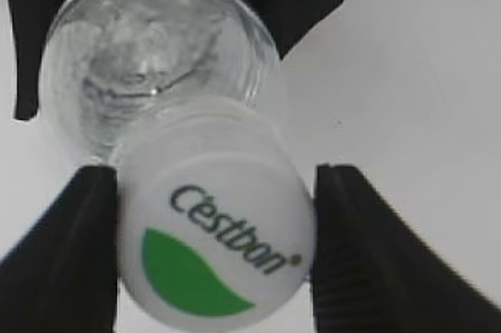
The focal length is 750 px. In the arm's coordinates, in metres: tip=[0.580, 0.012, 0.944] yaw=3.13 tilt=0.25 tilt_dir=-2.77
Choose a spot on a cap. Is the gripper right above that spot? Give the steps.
Cap: pixel (213, 245)
Where the gripper would land: (218, 224)
Gap right in the image ~ -0.002 m
Gap up in the image ~ -0.001 m
Image right, in the arm's axes = (cos(yaw), sin(yaw)) = (cos(3.13), sin(3.13)) = (-1.000, 0.012)
Image up, in the arm's axes = (-sin(yaw), cos(yaw)) = (-0.012, -1.000)
Move = gap right * image right + gap up * image up = -0.002 * (-1.000, 0.012) + (-0.001) * (-0.012, -1.000) = (0.002, 0.001) m
New position = tip + move = (0.580, 0.012) + (0.002, 0.001) = (0.582, 0.013) m
Length of the move = sqrt(0.002**2 + 0.001**2) = 0.002 m
Lined up (within 0.02 m)? 0.002 < 0.02, so yes
